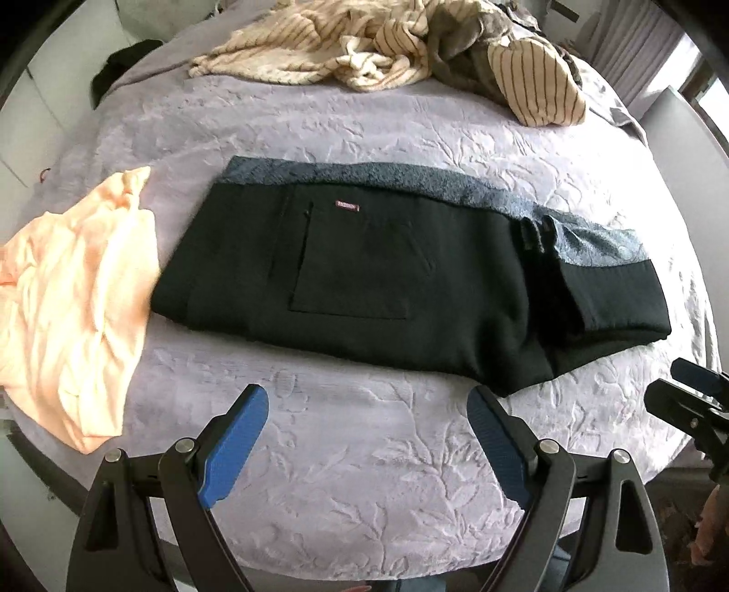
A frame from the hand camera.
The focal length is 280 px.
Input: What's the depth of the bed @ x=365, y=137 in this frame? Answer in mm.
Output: 281
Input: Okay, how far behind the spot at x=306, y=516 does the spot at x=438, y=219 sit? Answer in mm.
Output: 76
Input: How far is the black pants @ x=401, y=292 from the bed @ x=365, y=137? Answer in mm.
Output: 197
